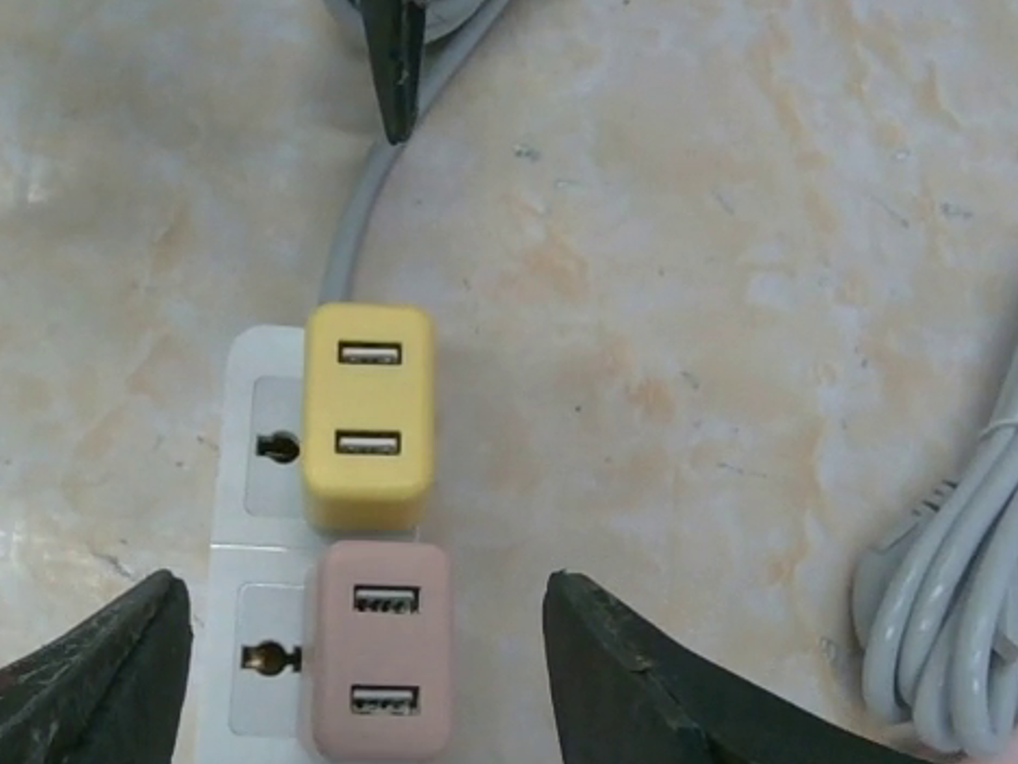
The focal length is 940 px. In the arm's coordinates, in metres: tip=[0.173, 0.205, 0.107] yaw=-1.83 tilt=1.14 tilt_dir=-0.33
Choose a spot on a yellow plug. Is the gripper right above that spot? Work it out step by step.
Yellow plug: at (365, 454)
Spot straight below the gripper: (352, 611)
Gap right in the image ≈ 0.002 m
Gap up in the image ≈ 0.029 m
Image right, in the arm's axes = (cos(yaw), sin(yaw)) = (cos(-1.83), sin(-1.83)) = (-0.256, -0.967)
Image up, in the arm's axes = (-sin(yaw), cos(yaw)) = (0.967, -0.256)
Move = gap right × image right + gap up × image up = 0.002 × (-0.256, -0.967) + 0.029 × (0.967, -0.256) = (0.028, -0.009) m
Target = tip + move = (0.173, 0.205) + (0.028, -0.009) = (0.201, 0.196) m
Distance to move = √(0.028² + (-0.009)²) = 0.029 m
Lined up (within 0.02 m)? 0.029 ≥ 0.02, so no
